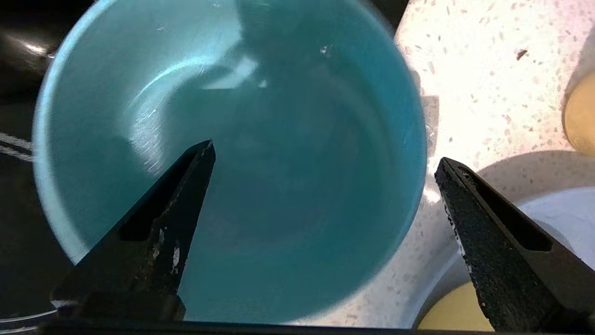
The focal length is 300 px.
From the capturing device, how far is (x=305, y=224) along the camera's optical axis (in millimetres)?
147

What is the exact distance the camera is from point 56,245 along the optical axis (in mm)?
138

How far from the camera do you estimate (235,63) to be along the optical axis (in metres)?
0.138

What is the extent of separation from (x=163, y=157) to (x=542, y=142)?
0.659 feet

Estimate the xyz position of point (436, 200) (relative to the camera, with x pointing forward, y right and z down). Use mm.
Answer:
(164, 76, 15)

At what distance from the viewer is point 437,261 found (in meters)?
0.167

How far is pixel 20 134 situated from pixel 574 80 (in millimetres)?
276

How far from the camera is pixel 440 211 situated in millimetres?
165

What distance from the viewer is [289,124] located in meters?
0.143

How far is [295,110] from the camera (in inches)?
5.58

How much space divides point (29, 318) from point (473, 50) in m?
0.252

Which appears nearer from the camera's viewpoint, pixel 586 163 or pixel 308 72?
pixel 308 72

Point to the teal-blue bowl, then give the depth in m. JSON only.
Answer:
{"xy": [261, 117], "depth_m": 0.143}

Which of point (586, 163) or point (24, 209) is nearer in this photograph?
point (24, 209)

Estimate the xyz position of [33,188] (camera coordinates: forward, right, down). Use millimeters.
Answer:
(134, -118, 7)

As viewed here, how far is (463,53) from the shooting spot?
0.153 m

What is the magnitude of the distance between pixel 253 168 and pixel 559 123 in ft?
0.560
